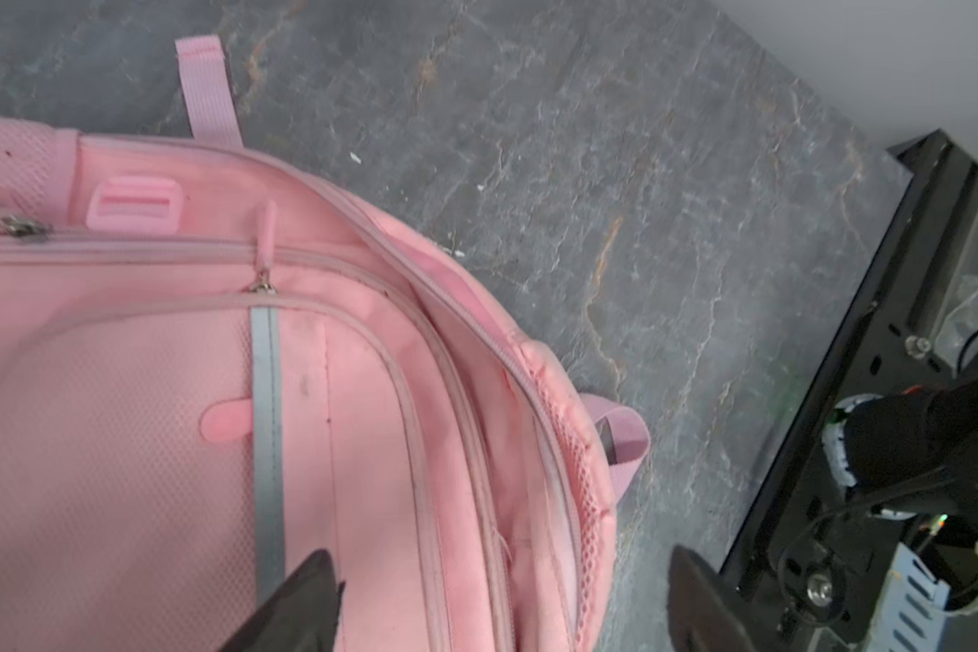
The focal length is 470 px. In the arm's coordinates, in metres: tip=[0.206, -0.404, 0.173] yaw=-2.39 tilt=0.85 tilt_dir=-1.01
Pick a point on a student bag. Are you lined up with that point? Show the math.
Student bag: at (129, 457)
Where the gripper would land, going straight down: (450, 536)
Offset right in the image ≈ -0.116 m
Offset up in the image ≈ 0.026 m
Image right, in the arm's axes = (cos(yaw), sin(yaw)) = (cos(-2.39), sin(-2.39)) = (-0.731, -0.683)
Image up, in the arm's axes = (-sin(yaw), cos(yaw)) = (0.683, -0.731)
Move = offset right × image right + offset up × image up = -0.116 × (-0.731, -0.683) + 0.026 × (0.683, -0.731) = (0.103, 0.060) m
Target = tip + move = (0.206, -0.404) + (0.103, 0.060) = (0.309, -0.344) m
Length of the move = √(0.103² + 0.060²) = 0.119 m
Lined up (within 0.02 m)? 0.119 ≥ 0.02, so no
